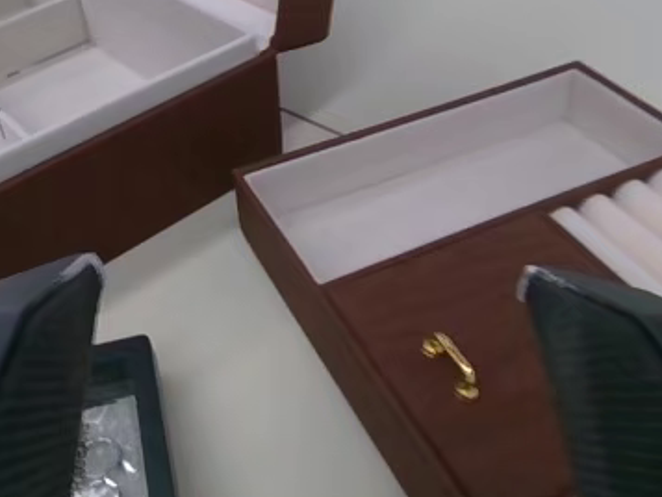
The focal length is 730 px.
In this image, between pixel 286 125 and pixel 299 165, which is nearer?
pixel 299 165

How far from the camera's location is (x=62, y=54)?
34.7 centimetres

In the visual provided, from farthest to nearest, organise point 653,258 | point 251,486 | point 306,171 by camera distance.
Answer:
point 306,171 > point 653,258 > point 251,486

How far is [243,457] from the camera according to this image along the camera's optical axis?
20.3cm

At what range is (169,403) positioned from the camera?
215 millimetres

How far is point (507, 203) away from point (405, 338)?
9.8 cm

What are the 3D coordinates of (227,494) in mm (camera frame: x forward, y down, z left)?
(194, 66, 28)

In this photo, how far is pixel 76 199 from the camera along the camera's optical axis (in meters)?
0.230

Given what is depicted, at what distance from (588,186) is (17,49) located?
0.847 ft

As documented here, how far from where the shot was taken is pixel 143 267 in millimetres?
253

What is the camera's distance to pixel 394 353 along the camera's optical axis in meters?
0.197

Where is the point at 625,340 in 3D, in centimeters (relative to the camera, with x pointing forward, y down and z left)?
(8.0, 1.0, -3.1)

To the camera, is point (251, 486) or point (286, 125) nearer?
point (251, 486)

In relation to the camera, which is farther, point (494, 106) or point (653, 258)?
point (494, 106)

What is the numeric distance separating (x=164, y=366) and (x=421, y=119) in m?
0.133

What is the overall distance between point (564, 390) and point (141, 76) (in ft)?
0.918

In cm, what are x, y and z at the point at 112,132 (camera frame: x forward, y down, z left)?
(22.8, -3.7, 7.1)

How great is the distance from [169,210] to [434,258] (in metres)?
0.100

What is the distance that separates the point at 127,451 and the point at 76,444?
0.117 m

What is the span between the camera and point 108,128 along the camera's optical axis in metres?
0.229

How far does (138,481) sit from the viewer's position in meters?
0.188

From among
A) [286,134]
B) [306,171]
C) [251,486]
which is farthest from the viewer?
[286,134]

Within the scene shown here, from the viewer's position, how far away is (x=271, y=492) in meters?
0.196
